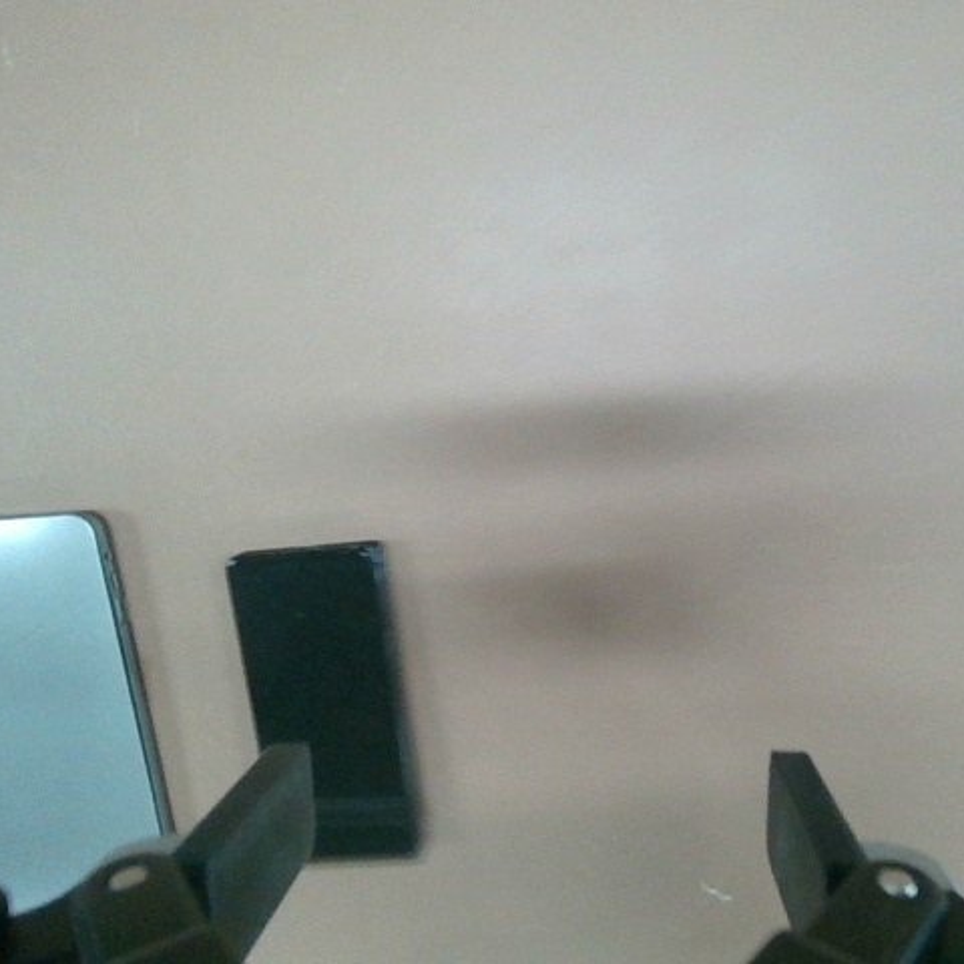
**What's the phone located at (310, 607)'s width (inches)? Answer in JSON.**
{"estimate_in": 2.9}

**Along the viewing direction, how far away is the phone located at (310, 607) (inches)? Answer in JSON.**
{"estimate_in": 14.1}

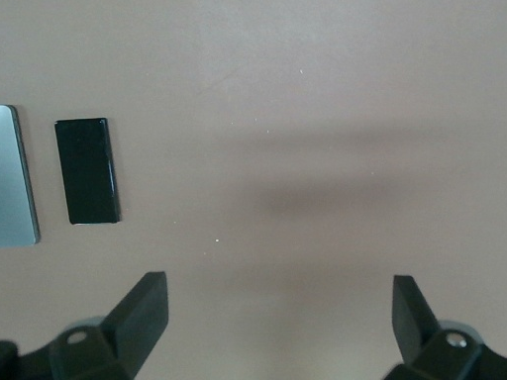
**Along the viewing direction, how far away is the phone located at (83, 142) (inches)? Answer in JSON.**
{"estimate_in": 21.3}

